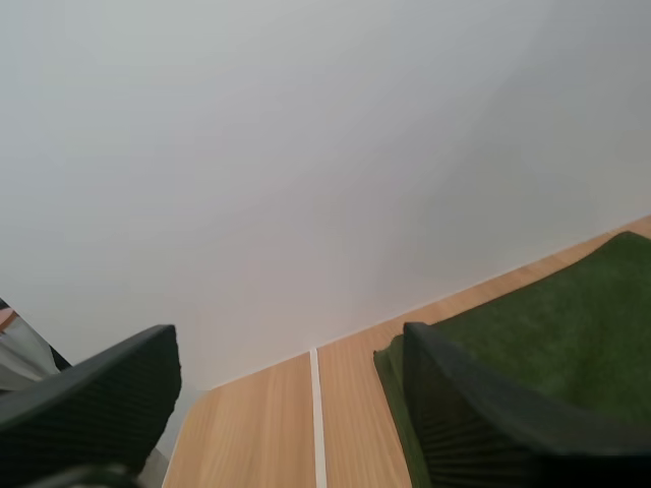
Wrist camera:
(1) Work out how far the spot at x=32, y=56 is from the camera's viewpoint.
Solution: Somewhere near 0.42 meters.
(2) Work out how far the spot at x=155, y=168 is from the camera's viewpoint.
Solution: Somewhere near 0.48 meters.
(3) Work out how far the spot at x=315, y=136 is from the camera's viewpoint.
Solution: Somewhere near 0.48 meters.
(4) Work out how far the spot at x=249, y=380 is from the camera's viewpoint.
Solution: Somewhere near 0.61 meters.
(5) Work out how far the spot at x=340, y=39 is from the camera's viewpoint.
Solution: Somewhere near 0.44 meters.
